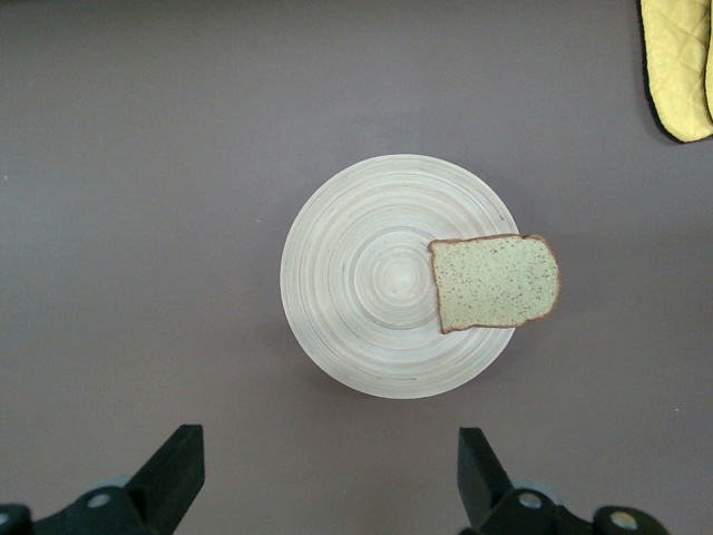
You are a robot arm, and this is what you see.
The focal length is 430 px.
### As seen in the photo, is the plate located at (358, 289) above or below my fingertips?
Above.

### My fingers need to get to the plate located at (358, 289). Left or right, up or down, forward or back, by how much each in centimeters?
0.7 centimeters right, 0.7 centimeters up, 38.9 centimeters forward.

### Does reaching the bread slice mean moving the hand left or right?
Right.

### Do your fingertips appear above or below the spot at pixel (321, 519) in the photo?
Above.

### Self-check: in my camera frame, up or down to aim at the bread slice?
Up.

